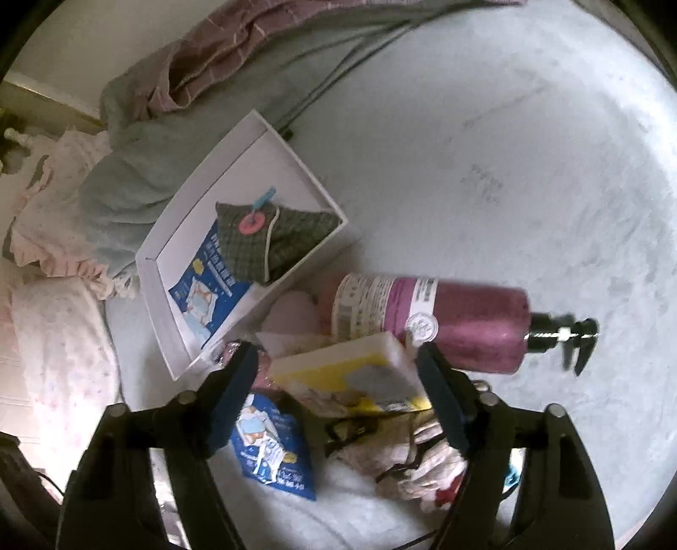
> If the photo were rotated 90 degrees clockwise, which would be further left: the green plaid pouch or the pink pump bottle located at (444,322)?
The pink pump bottle
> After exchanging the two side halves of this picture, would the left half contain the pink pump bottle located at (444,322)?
Yes
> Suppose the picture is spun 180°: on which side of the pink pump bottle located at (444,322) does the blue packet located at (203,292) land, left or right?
Right
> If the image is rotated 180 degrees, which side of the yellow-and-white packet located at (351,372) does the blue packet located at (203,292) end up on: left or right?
Right
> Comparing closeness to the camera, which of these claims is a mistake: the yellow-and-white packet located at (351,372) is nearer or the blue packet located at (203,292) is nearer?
The blue packet is nearer
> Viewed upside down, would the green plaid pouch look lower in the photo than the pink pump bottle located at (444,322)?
Yes
